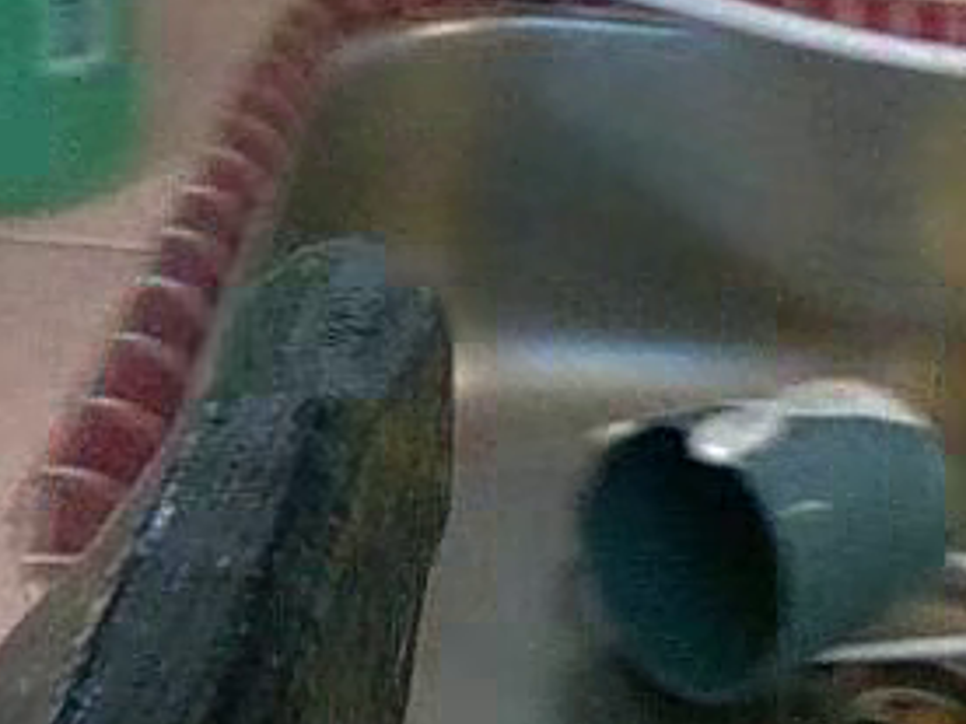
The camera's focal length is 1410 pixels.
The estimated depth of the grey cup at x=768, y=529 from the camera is 390 mm.
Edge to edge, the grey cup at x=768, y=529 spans 76 mm.
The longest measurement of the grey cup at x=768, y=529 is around 108 mm.
